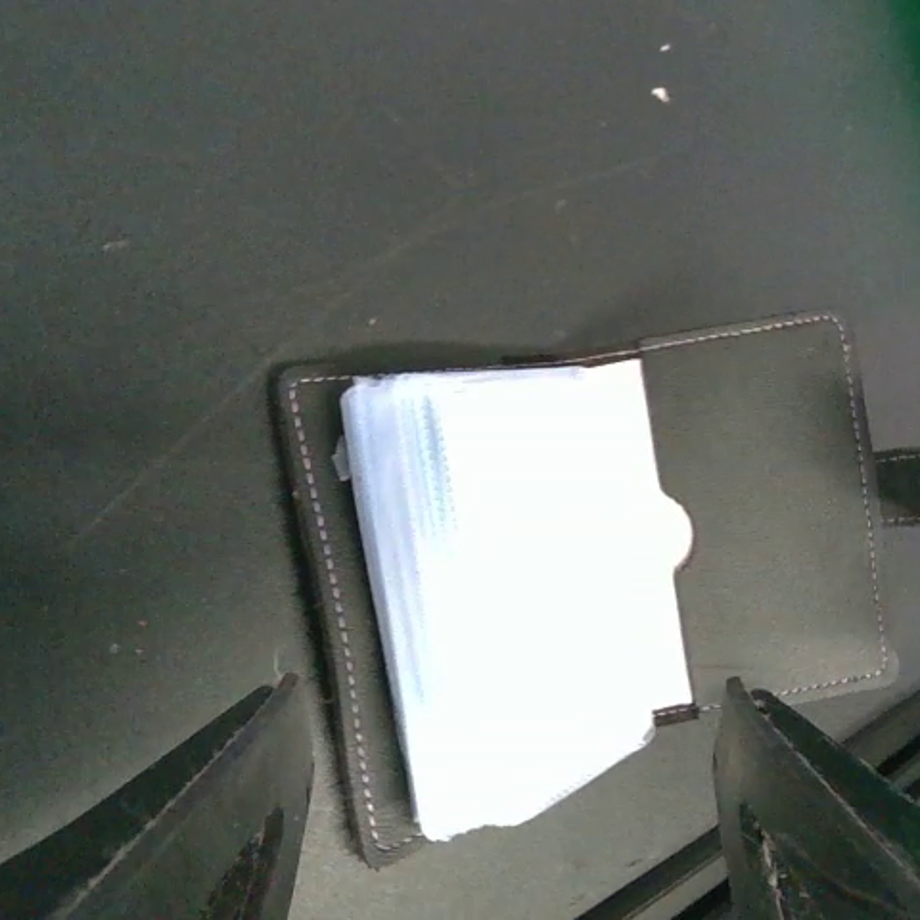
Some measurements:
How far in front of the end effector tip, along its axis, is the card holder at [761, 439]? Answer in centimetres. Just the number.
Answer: 10.8
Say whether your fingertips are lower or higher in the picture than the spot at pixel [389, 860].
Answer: higher
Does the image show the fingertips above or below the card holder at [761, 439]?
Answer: below
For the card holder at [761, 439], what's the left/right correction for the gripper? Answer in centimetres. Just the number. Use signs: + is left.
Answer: -6.3
